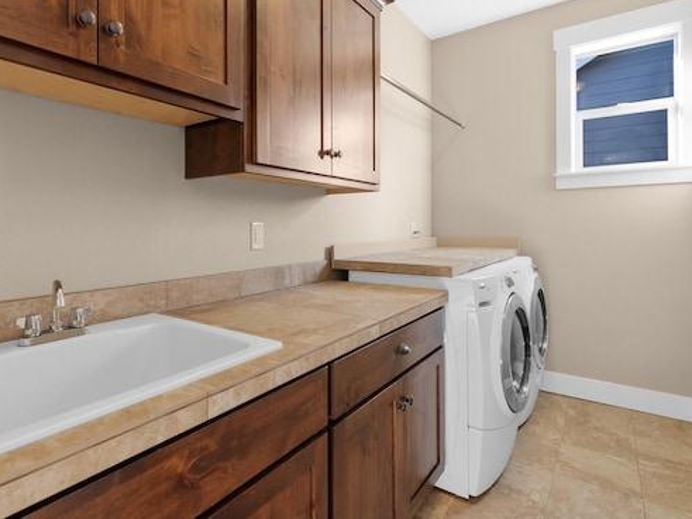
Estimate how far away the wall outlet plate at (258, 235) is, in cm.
175.6
